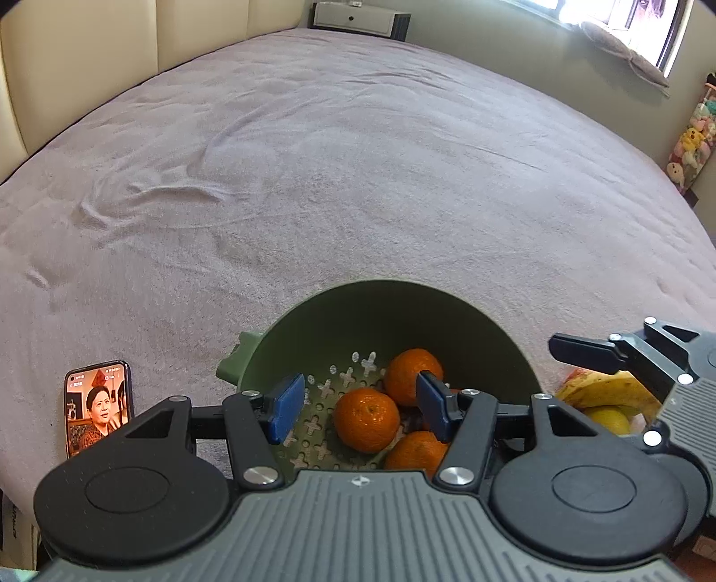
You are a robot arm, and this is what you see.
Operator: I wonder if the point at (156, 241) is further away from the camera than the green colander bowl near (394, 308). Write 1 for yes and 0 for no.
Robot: 1
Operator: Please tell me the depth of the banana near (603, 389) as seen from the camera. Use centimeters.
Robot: Around 22.2 centimeters.
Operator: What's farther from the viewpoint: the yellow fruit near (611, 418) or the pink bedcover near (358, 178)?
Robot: The pink bedcover is further.
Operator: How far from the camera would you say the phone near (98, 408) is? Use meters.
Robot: Close to 0.199 meters.
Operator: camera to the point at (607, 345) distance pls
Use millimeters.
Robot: 142 millimeters.
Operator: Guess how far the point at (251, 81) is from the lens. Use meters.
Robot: Roughly 0.640 meters from the viewpoint.
